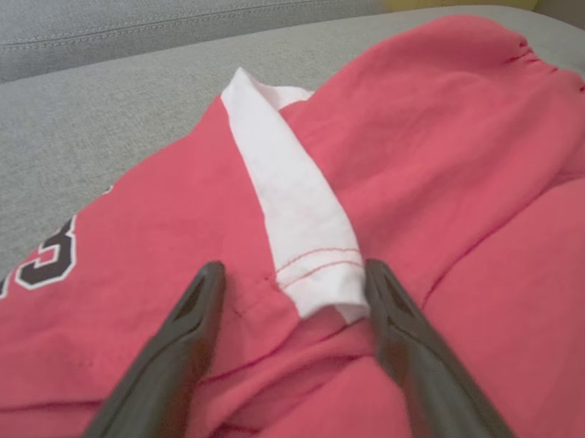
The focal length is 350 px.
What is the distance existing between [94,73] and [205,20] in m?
0.234

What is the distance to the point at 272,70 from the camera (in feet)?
0.761

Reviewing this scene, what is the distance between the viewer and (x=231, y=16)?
423 mm

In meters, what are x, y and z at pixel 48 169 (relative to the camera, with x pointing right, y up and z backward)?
(-0.102, 0.021, -0.147)

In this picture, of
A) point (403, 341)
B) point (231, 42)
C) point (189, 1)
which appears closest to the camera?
point (403, 341)

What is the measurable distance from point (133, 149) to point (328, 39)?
194mm

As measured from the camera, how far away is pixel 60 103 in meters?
0.187

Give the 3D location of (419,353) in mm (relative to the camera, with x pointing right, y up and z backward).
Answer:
(27, -29, -74)

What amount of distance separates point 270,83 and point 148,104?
0.232ft

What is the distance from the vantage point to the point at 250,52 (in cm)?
25.7

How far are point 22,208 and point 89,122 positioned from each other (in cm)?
6.2

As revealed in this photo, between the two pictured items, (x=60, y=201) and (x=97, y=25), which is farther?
(x=97, y=25)

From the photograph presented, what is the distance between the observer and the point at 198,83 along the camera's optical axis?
0.212m

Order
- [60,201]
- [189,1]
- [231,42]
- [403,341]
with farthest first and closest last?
1. [189,1]
2. [231,42]
3. [60,201]
4. [403,341]

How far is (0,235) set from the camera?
12.1 cm

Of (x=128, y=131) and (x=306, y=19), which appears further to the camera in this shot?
(x=306, y=19)

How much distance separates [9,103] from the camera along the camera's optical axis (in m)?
0.186

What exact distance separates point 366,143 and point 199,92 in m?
0.109

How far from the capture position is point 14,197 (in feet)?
0.441

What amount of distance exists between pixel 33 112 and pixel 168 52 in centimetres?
10.5

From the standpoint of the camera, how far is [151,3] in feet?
1.281

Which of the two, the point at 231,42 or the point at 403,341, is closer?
the point at 403,341

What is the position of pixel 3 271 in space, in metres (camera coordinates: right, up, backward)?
(-0.094, -0.017, -0.111)
